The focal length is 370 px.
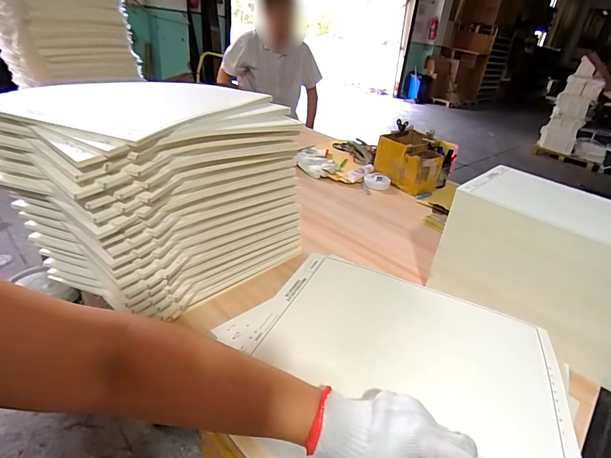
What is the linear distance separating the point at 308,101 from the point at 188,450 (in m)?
2.185

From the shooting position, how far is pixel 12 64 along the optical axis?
67.27 inches

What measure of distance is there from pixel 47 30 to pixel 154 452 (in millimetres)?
1639

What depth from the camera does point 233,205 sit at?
674 mm

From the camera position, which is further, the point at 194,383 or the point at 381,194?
the point at 381,194

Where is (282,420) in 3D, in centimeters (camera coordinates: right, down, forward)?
(-1.9, 16.7, 32.6)

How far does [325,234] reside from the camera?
1.004 m

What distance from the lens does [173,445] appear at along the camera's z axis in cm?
130.4

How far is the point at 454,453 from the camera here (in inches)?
11.10

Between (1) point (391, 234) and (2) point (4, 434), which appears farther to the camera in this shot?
(2) point (4, 434)

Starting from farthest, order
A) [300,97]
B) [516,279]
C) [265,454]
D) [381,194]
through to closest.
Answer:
[300,97]
[381,194]
[516,279]
[265,454]

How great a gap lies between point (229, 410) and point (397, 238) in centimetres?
75.0

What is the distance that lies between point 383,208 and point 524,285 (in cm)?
57.8

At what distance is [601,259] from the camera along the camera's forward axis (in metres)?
0.542

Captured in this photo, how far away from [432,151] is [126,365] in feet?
4.069

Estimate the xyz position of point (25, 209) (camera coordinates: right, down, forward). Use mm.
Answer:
(-441, -31, 629)

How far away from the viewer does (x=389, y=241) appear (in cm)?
98.3

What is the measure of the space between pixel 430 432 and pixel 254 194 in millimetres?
505

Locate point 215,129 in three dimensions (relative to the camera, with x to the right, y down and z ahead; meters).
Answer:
(-0.132, -0.148, 0.562)

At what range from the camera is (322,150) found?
59.55 inches

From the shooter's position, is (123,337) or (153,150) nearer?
(123,337)

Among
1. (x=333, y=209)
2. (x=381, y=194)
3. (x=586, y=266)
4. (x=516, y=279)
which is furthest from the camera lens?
(x=381, y=194)

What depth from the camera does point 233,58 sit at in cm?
234.9
